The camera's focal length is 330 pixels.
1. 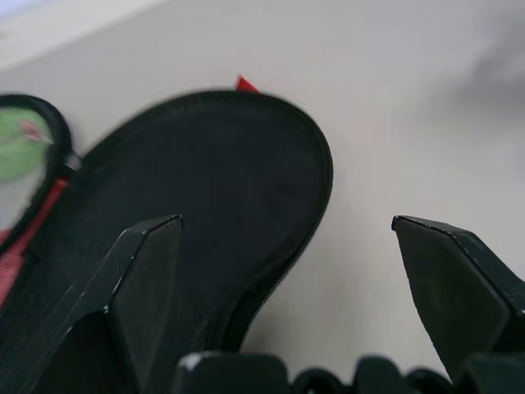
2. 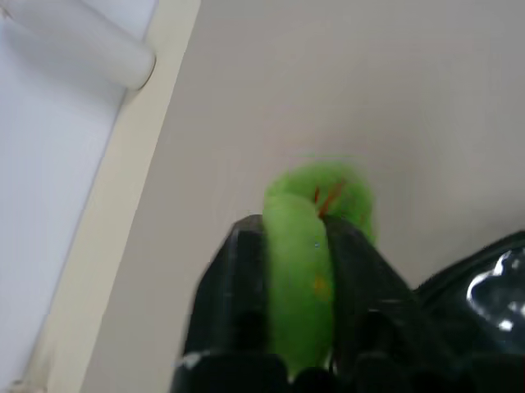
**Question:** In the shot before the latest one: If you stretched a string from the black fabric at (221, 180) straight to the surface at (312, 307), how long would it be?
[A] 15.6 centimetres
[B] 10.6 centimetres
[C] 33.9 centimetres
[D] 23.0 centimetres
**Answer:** B

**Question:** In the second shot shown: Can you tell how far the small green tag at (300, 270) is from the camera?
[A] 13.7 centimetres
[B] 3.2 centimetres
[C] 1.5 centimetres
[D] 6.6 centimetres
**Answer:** D

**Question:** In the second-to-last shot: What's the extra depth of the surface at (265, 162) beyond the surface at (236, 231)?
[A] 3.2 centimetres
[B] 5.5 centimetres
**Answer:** A

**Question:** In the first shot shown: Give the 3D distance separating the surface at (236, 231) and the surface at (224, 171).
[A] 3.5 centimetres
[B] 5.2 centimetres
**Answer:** B

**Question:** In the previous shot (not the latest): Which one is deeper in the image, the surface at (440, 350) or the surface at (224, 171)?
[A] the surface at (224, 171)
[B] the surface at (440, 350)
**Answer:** A

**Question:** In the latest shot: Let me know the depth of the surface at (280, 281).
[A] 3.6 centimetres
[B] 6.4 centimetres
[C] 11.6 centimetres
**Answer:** B

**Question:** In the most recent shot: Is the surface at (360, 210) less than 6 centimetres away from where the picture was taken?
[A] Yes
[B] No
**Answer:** B

